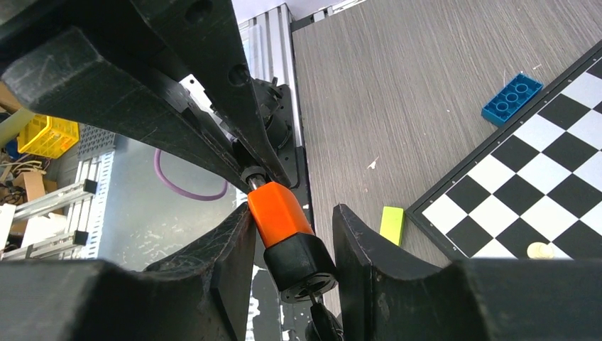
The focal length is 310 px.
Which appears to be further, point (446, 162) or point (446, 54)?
point (446, 54)

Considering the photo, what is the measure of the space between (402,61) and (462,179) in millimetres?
216

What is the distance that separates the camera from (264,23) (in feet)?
2.10

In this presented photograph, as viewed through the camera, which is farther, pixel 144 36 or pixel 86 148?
pixel 86 148

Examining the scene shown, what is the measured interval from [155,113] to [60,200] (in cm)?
78.1

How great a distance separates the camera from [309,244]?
11.2cm

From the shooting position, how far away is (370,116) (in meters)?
0.47

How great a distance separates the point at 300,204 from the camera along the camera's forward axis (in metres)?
0.47

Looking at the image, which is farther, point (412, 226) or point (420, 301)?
point (412, 226)

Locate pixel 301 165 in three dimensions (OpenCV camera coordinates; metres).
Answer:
(-0.002, -0.010, 0.488)

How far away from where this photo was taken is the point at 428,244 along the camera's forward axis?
37.7 centimetres

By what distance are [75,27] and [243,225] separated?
0.236 feet

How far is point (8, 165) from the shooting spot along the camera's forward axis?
2.01 meters

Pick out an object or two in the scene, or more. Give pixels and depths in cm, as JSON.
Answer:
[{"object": "dark key", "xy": [323, 323], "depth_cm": 10.8}, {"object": "black end cap", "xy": [298, 263], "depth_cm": 10.9}, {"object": "orange lock", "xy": [278, 213], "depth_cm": 11.9}]

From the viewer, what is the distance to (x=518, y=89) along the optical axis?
1.250 feet

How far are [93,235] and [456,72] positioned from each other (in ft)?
2.43

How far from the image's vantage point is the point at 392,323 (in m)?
0.06

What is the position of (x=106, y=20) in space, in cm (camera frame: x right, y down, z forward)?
(-4.9, -3.8, 7.6)
